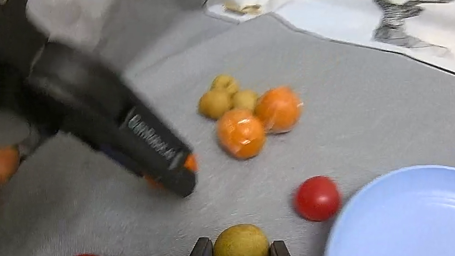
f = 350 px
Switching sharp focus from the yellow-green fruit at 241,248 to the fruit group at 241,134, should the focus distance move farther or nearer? farther
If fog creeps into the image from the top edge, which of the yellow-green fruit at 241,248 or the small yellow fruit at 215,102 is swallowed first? the small yellow fruit
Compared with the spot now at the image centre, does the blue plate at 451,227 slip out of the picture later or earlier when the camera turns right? later
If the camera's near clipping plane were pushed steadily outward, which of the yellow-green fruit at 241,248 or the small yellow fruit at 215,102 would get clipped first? the yellow-green fruit
